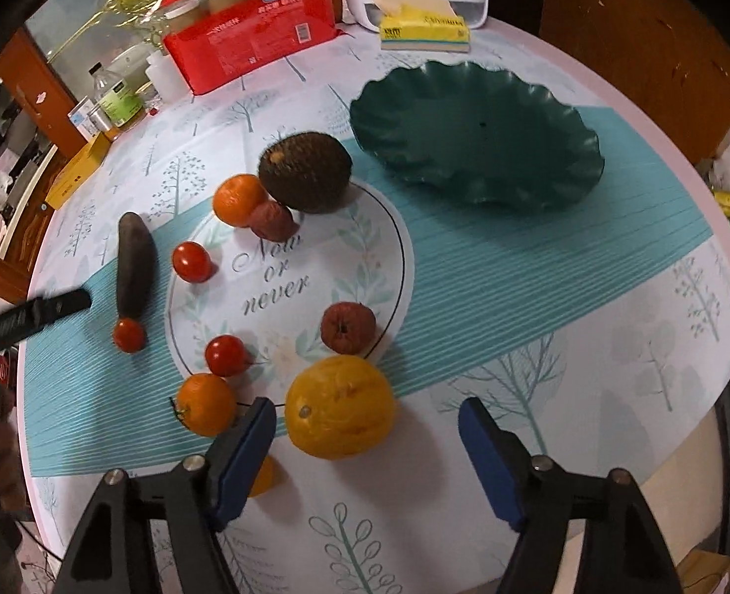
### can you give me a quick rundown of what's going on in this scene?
a robot gripper is reaching over a table with a printed cover, where round orange, yellow, red and brown produce is scattered around. there's an empty dark green dish with a wavy rim toward the far side. a red package, a yellow box and some bottles sit along the far edge.

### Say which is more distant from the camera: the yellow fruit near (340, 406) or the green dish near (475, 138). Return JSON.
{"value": "green dish"}

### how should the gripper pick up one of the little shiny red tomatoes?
gently, without squeezing hard

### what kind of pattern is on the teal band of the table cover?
stripes

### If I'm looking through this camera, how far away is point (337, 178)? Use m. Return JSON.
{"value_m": 0.190}

